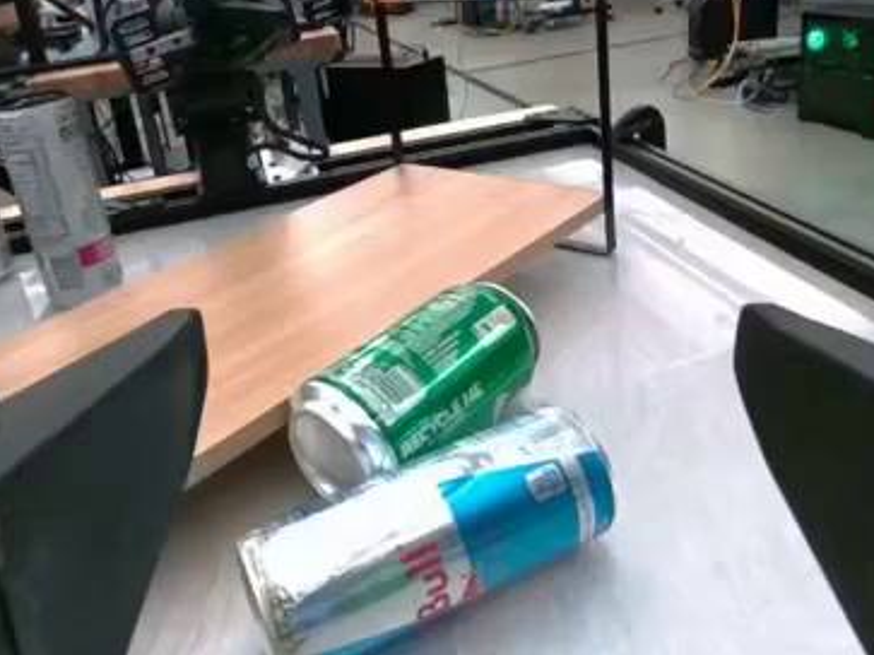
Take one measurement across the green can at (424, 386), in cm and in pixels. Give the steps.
Physical size ≈ 13.4 cm
Edges: (301, 469), (530, 316)
Size in the image = √((530 - 301)² + (469 - 316)²) = 275 px
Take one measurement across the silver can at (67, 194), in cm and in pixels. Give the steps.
Physical size ≈ 5.4 cm
Edges: (22, 209), (97, 185)
Size in the image = √((97 - 22)² + (209 - 185)²) = 79 px
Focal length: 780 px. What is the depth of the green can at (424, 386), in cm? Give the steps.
Distance = focal length · physical size / size in the image = 780 · 13.4 / 275 = 38.0 cm
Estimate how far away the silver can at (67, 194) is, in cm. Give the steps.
Distance = focal length · physical size / size in the image = 780 · 5.4 / 79 = 53.3 cm
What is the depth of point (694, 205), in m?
0.614
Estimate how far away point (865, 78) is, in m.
3.075
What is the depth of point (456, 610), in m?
0.299
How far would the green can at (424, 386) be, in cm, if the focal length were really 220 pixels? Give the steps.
Distance = focal length · physical size / size in the image = 220 · 13.4 / 275 = 10.7 cm
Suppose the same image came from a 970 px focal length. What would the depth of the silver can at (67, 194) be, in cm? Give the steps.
Distance = focal length · physical size / size in the image = 970 · 5.4 / 79 = 66.3 cm
